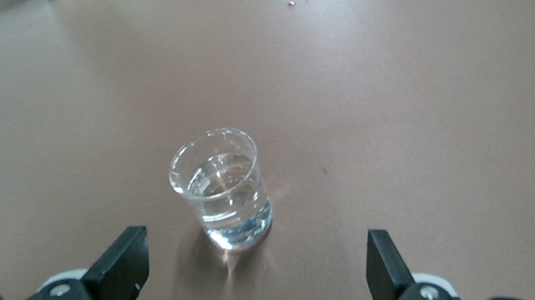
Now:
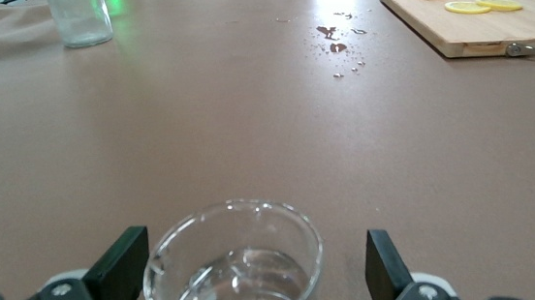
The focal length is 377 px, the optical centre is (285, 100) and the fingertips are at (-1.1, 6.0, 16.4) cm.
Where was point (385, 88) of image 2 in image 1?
[328, 13]
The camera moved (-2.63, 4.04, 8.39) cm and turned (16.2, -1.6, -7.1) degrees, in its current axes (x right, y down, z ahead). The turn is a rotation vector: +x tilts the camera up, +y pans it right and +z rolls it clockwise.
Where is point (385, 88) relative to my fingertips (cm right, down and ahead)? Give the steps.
In image 1: (328, 13)
Lens distortion: small
Corrected for the turn = (328, 13) rotated by (-16.2, 1.6, 7.1) degrees = (341, 127)
Parallax in x = 341 - 385 = -44 px
Pixels from centre = 341 - 285 = 56 px
Depth = (focal length * move right - pixels from centre * move ahead) / parallax = (377 * (-2.63) - 56 * 8.39) / (-44) = (-991.51 - 469.84) / (-44) = -1461.35 / (-44) = 33.2 cm
Right of the camera = (x - centre x) * depth / focal length = (385 - 285) * 33.2 / 377 = 8.8 cm
Down from the camera = (y - centre y) * depth / focal length = (88 - 100) * 33.2 / 377 = -1.1 cm
Offset = (right, down, depth) - fingertips = (8.8, -1.1, 33.2) - (-1.1, 6.0, 16.4) = (9.9, -7.1, 16.8) cm
Between the fingers? no
